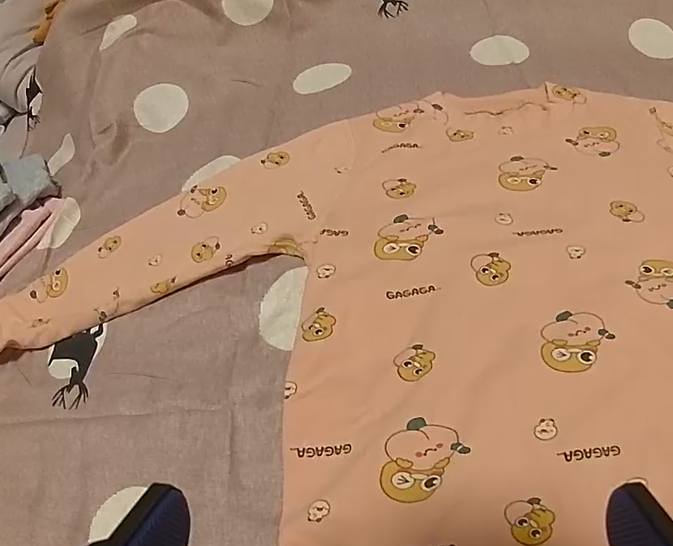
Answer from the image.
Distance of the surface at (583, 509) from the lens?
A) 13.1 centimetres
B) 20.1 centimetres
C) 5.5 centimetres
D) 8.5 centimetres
B
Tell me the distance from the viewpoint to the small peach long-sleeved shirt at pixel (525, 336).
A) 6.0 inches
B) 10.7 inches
B
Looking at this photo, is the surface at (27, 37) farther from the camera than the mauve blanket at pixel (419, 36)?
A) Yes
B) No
A
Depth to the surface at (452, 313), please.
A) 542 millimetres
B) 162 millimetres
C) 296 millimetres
C
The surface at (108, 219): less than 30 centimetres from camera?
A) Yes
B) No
B
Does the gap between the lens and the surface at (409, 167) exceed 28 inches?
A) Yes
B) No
B
